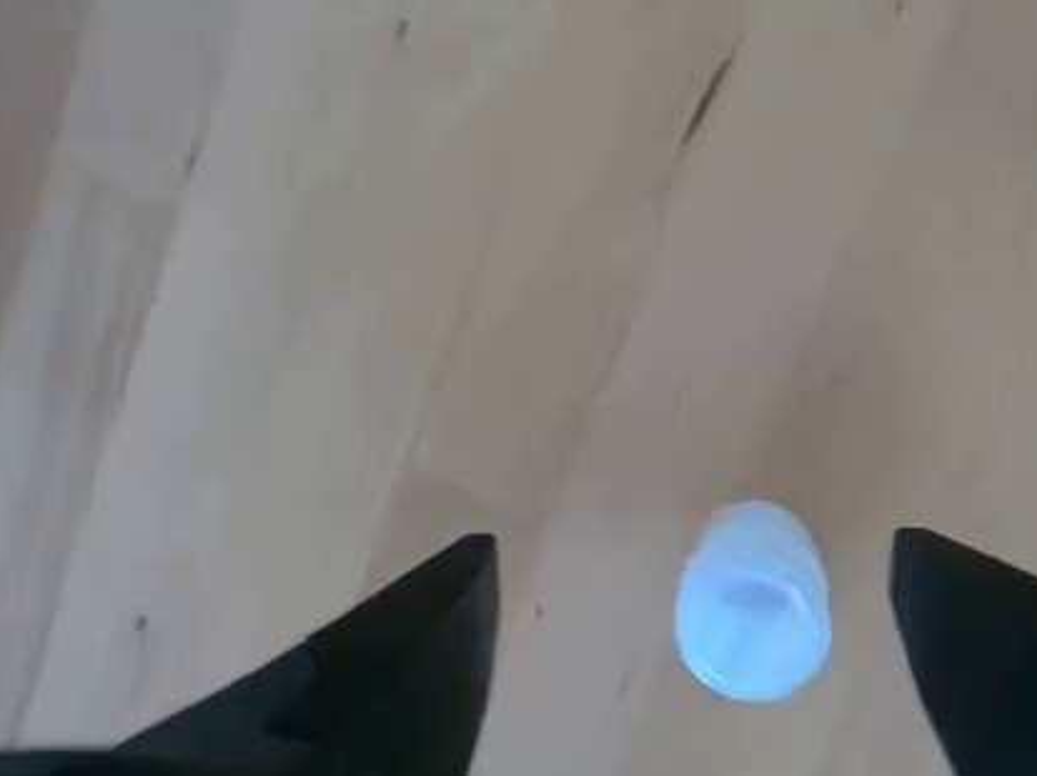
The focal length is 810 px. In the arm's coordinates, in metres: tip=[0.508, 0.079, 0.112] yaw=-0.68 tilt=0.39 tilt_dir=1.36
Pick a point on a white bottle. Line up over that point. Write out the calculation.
White bottle: at (755, 599)
Spot straight below the gripper: (743, 493)
Offset right in the picture ≈ 0.006 m
Offset up in the picture ≈ -0.015 m
Picture right, in the arm's axes = (cos(yaw), sin(yaw)) = (cos(-0.68), sin(-0.68)) = (0.778, -0.629)
Picture up, in the arm's axes = (-sin(yaw), cos(yaw)) = (0.629, 0.778)
Move = offset right × picture right + offset up × picture up = 0.006 × (0.778, -0.629) + (-0.015) × (0.629, 0.778) = (-0.005, -0.015) m
Target = tip + move = (0.508, 0.079) + (-0.005, -0.015) = (0.503, 0.064) m
Distance to move = √((-0.005)² + (-0.015)²) = 0.016 m
Lined up to begin with (within 0.02 m)? 0.016 < 0.02, so yes
